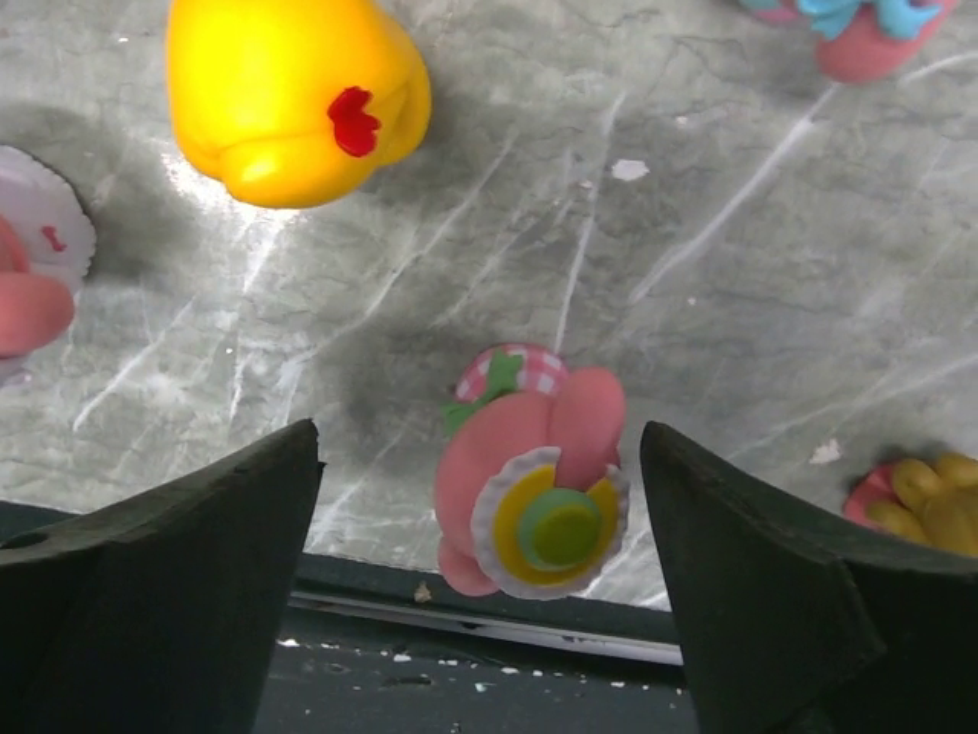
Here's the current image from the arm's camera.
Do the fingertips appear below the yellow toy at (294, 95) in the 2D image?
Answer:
Yes.
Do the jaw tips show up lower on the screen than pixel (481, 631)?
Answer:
No.
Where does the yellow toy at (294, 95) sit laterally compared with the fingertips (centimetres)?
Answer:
Best guess: 2.3cm to the left.
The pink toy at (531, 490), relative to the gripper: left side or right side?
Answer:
From what I can see, right.
